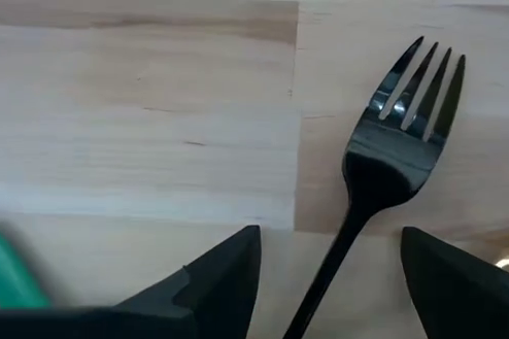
**Question:** As the wrist camera sees it, which direction, left or right, takes the gripper away from contact with the green handle at pixel (5,282)?
**Answer:** right

**Question:** With y measured upward from the image's bottom edge, is the y of the fork at pixel (392,153) less than the y of the green handle at pixel (5,282)?
**Answer:** no

**Question:** Scanning the photo from top to bottom, which of the green handle at pixel (5,282) or the fork at pixel (392,153) would you reach last?
**Answer:** the green handle

**Question:** Suppose a half-photo thumbnail must include the fork at pixel (392,153). Which half, right or left, should it show?
**Answer:** right

